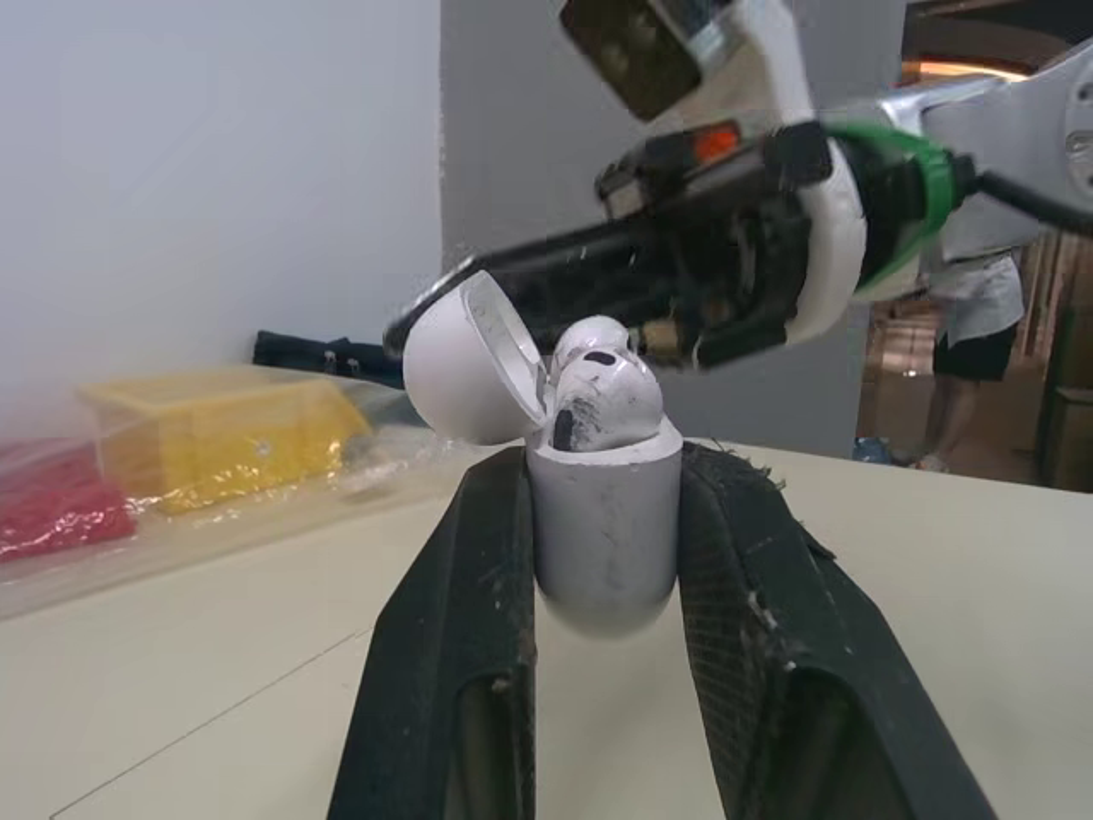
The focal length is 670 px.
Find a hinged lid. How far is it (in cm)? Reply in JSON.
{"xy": [470, 357], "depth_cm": 8.6}
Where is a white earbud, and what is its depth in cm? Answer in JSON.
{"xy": [602, 390], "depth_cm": 8.4}
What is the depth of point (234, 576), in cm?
35.4
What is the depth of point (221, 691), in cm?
26.1
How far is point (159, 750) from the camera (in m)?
0.23
